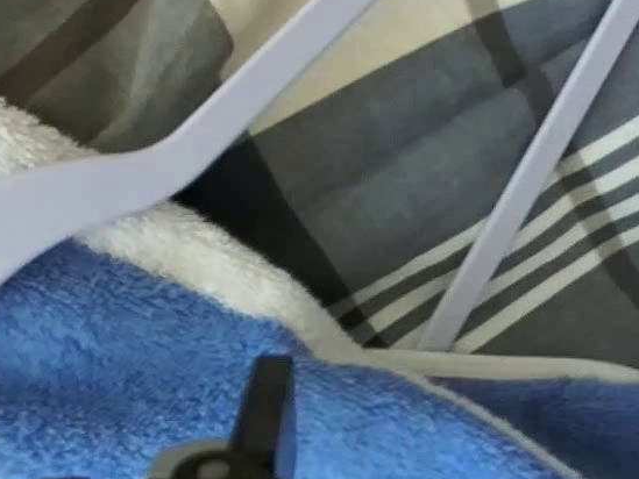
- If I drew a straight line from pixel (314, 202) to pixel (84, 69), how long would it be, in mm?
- It comes to 71mm.
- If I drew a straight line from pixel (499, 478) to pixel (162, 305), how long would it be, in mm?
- It comes to 86mm.
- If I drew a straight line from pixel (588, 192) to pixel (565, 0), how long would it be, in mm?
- It comes to 58mm.
